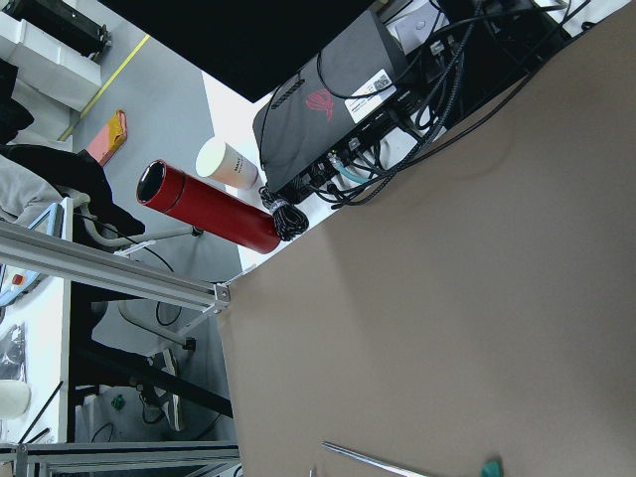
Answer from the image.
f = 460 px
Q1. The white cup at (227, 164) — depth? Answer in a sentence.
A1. Measured from the camera, the white cup at (227, 164) is 78.0 cm away.

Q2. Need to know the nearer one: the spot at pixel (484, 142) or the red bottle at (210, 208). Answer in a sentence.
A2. The nearer to the camera, of the spot at pixel (484, 142) and the red bottle at (210, 208), is the spot at pixel (484, 142).

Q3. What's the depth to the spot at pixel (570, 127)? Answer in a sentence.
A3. Looking through the camera, the spot at pixel (570, 127) is about 44.6 cm away.

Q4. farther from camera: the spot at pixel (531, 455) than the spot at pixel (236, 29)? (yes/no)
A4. No

